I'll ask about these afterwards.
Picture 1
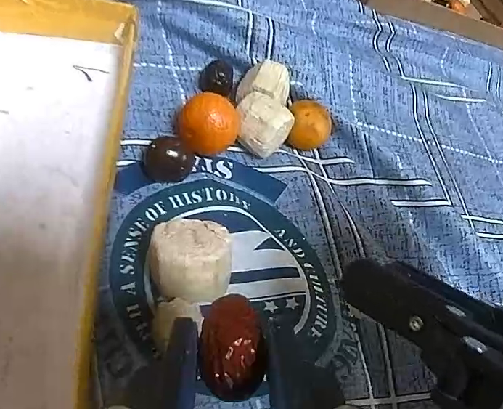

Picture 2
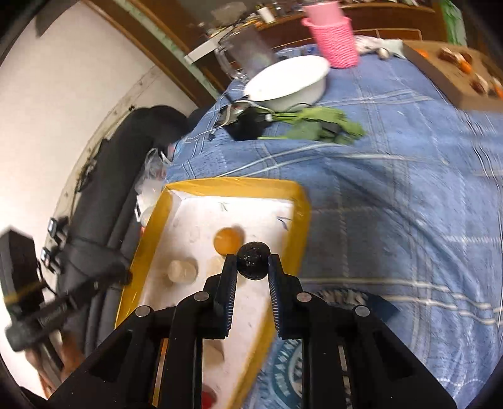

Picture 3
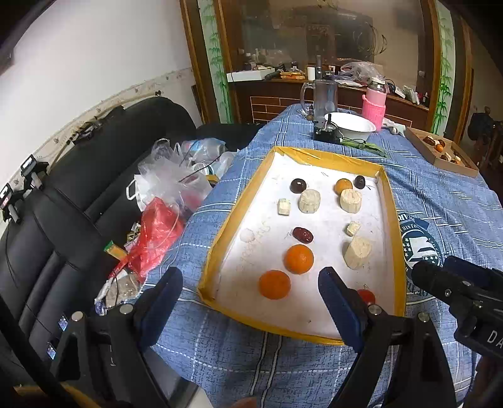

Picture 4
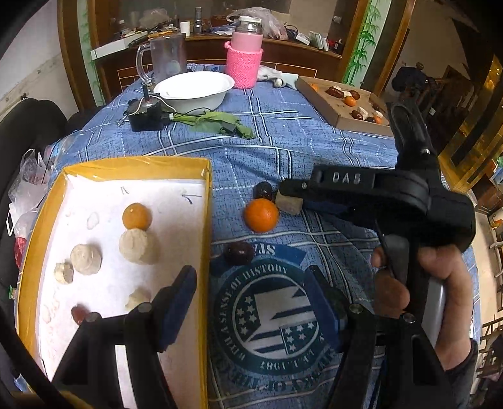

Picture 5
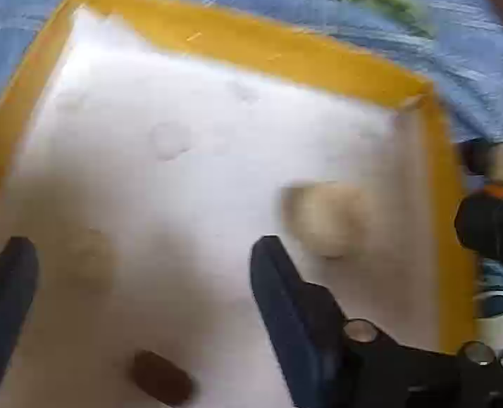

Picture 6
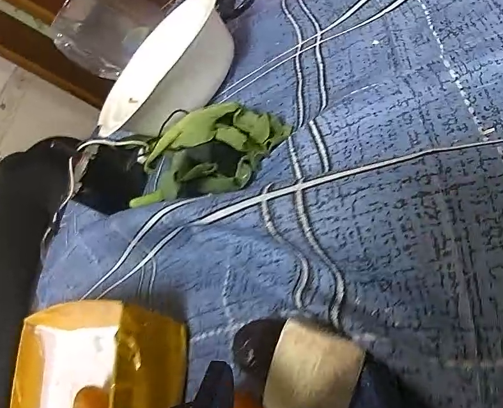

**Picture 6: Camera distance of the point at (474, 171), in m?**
0.106 m from the camera.

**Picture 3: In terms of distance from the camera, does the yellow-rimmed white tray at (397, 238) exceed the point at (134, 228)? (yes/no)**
no

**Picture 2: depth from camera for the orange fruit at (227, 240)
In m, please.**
Somewhere near 0.202 m.

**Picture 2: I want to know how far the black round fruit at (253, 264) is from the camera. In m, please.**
Roughly 0.121 m from the viewpoint.

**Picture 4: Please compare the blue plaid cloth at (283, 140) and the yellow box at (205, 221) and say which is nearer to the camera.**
the yellow box

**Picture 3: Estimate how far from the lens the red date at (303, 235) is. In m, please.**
It's 0.252 m away.

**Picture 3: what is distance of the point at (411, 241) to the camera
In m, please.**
Close to 0.230 m.

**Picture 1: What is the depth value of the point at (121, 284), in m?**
The camera is 0.199 m from the point at (121, 284).

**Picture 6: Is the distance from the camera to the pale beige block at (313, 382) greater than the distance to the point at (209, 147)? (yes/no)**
no

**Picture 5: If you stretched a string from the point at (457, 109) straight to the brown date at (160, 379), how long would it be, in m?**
Just about 0.273 m.

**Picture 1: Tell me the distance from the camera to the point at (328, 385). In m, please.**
Somewhere near 0.091 m.

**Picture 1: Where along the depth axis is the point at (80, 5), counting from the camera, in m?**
Close to 0.248 m.

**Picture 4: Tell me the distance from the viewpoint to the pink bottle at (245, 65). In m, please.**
0.356 m.

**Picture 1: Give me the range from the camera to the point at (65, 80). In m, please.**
Close to 0.255 m.

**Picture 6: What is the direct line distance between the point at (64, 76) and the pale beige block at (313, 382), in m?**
Straight line: 1.362 m.

